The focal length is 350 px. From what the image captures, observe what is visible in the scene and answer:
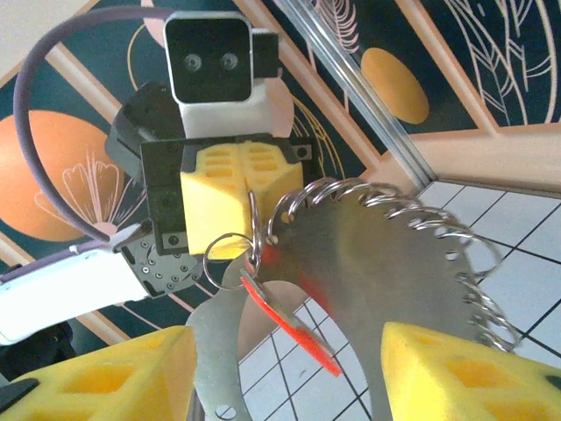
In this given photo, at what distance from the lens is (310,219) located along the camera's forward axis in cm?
13.5

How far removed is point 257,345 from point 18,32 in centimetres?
77.3

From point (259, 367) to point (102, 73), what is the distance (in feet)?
2.176

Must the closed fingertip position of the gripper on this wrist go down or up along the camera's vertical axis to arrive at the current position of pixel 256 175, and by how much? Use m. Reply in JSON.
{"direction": "up", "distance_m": 0.049}

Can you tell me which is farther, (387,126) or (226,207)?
(387,126)

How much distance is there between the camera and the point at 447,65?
0.515 meters

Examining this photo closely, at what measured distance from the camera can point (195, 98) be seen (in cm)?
17.9

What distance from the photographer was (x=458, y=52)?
480mm

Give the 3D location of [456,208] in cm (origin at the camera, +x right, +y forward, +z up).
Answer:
(32.9, 64.3, 1.1)

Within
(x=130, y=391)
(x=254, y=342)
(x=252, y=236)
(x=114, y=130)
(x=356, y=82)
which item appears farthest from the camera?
(x=254, y=342)

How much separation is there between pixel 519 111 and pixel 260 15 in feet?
1.684

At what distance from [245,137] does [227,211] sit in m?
0.067

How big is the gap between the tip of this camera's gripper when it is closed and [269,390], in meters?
0.601

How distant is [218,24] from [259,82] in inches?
1.35

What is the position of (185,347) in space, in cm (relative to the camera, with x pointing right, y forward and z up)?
(-2.3, 8.5, -3.3)

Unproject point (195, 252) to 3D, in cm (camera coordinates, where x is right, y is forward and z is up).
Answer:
(-3.4, 14.0, -1.5)

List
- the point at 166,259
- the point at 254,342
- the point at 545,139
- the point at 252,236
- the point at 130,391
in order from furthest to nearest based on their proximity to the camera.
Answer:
the point at 254,342, the point at 545,139, the point at 166,259, the point at 252,236, the point at 130,391

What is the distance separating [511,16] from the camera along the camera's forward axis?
1.253 feet

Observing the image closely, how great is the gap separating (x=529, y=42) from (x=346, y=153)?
16.94 inches

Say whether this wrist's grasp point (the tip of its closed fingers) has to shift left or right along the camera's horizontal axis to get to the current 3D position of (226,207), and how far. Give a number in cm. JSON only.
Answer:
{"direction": "left", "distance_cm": 2.1}

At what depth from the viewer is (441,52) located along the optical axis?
1.659 ft

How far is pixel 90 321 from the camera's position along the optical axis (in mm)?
753

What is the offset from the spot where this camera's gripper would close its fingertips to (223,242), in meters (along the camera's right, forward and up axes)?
(-0.023, 0.037, 0.024)

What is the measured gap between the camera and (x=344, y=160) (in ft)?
2.613

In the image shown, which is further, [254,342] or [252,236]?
[254,342]

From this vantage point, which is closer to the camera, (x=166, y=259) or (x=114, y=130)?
(x=114, y=130)

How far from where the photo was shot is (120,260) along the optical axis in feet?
0.974
